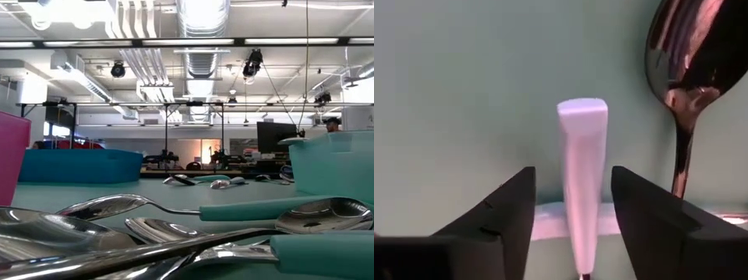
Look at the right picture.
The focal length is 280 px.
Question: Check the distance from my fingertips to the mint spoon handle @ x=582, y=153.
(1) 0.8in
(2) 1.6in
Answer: (1)

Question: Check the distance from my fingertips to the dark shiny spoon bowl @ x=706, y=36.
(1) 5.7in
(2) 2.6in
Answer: (2)

